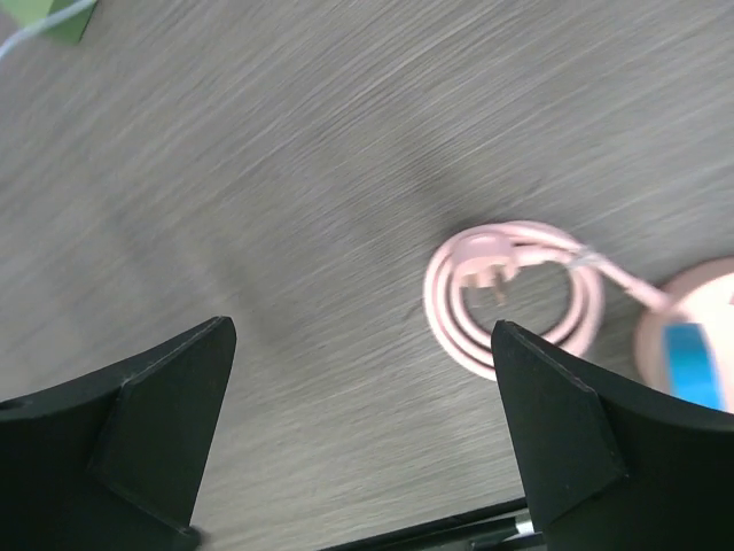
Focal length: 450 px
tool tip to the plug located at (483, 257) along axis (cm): 9
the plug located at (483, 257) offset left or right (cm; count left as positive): -7
